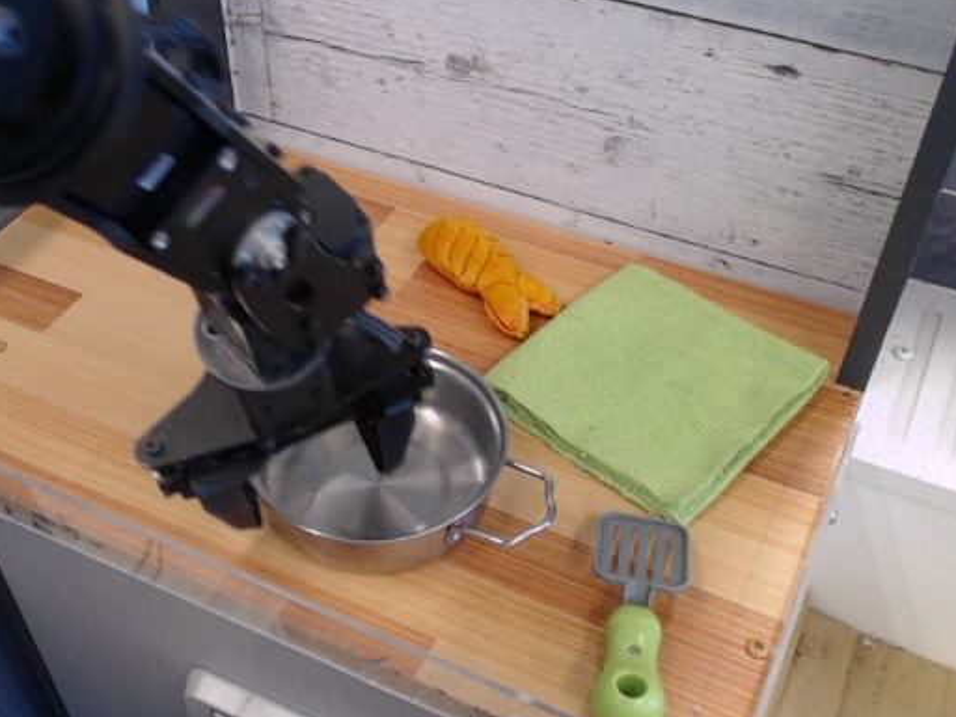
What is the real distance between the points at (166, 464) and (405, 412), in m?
0.081
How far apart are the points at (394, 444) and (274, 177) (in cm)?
16.9
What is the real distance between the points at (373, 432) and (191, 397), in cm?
6.8
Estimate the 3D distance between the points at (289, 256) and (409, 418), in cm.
13.0
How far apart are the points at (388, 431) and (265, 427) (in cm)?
5.1
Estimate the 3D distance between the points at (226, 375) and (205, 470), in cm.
6.2
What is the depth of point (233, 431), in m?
0.364
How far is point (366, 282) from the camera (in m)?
0.308
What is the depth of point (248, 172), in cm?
24.1
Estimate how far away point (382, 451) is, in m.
0.407
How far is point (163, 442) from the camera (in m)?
0.363
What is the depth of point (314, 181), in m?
0.311
